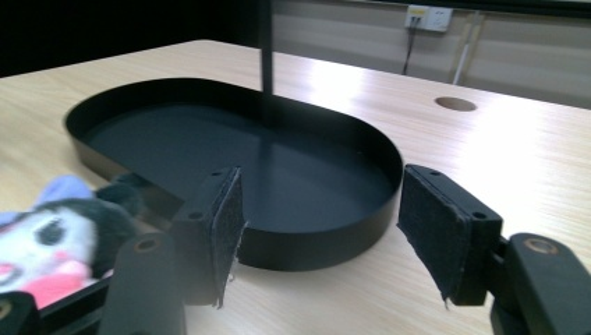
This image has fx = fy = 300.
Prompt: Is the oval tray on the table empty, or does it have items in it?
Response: It looks empty

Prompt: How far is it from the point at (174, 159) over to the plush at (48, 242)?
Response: 143 mm

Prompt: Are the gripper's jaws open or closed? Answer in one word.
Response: Open

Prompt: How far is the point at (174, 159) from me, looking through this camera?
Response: 253 mm

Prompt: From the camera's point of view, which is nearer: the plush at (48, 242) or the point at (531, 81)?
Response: the plush at (48, 242)

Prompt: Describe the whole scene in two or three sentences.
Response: A black oval tray with a raised rim and a dark upright post sits on a light wood-grain table, seen between two dark gripper jaws. A blurry, colourful plush toy with a cartoon-like face lies at the left edge. Behind the table is a pale wall with white power fittings and a cable, and there is a round hole in the tabletop.

